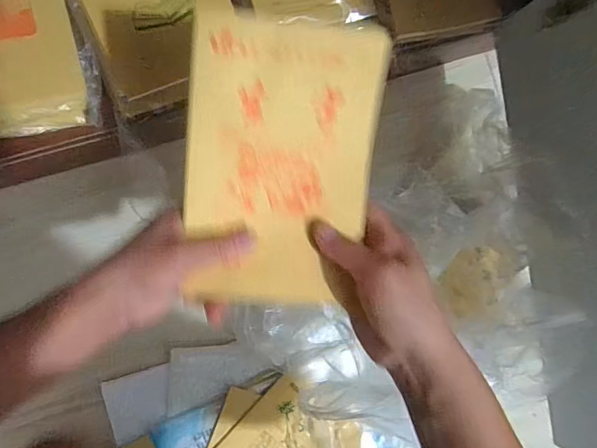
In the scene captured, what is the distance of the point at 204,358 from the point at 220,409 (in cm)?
6.5

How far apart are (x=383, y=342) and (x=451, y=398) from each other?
5.1cm

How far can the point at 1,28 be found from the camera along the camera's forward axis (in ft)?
1.127

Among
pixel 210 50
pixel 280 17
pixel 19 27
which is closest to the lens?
pixel 210 50

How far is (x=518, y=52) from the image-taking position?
0.541 metres

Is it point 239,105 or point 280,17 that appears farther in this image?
point 280,17

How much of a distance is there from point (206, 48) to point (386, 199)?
27.8 centimetres

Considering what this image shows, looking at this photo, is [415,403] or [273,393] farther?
[273,393]

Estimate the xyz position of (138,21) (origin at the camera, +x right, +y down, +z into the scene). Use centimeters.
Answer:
(-15.0, -18.7, 40.3)

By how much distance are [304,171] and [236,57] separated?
9.0cm

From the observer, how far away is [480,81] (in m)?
0.660

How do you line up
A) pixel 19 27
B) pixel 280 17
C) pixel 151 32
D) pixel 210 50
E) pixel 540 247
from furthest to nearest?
pixel 540 247 → pixel 280 17 → pixel 151 32 → pixel 19 27 → pixel 210 50

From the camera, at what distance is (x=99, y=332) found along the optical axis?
27.5 centimetres

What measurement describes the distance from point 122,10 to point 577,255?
1.610 feet

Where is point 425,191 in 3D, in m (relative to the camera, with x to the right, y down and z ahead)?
(0.125, -0.032, 0.478)

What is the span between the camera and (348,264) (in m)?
0.304

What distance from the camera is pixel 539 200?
1.666 feet

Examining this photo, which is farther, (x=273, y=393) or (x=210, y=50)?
(x=273, y=393)

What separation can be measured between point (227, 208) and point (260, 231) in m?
0.030

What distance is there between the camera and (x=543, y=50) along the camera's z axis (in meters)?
0.512

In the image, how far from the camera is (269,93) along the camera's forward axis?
0.295m

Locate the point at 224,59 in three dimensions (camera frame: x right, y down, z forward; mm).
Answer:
(-48, -101, 276)

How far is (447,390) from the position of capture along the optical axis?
11.24 inches
